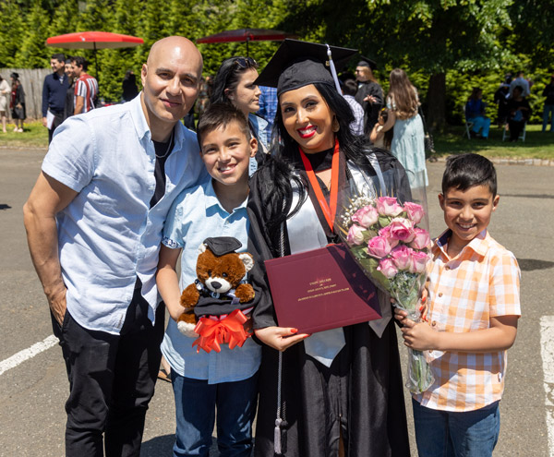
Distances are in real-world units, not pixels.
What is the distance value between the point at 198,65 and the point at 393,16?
463 inches

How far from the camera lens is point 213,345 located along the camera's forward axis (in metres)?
2.31

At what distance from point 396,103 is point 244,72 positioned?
477cm

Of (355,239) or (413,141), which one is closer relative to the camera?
(355,239)

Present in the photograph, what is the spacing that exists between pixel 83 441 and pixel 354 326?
4.38 ft

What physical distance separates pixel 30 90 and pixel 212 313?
2340 centimetres

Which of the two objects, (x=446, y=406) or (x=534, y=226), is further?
(x=534, y=226)

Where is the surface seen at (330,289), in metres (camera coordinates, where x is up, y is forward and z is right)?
(-0.24, 2.32, 0.21)

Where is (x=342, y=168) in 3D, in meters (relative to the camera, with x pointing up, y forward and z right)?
(0.26, 2.52, 0.28)

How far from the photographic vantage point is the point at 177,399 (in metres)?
2.67

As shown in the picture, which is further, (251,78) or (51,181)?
(251,78)

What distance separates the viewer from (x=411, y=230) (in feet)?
7.10

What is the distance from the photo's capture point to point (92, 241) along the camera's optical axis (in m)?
2.53

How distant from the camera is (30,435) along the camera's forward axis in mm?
3580

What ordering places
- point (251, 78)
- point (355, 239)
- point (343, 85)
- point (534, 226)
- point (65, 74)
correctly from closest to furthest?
1. point (355, 239)
2. point (251, 78)
3. point (534, 226)
4. point (343, 85)
5. point (65, 74)

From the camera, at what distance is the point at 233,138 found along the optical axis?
8.40 feet

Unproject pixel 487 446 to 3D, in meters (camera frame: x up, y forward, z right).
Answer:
(-0.92, 2.45, 0.89)

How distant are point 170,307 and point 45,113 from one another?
38.1 feet

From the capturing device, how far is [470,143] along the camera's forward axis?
16.2 m

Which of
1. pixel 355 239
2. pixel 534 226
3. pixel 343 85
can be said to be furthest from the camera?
pixel 343 85

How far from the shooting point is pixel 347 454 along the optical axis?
2518 millimetres

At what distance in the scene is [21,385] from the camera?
13.7ft

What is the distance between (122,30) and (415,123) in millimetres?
16685
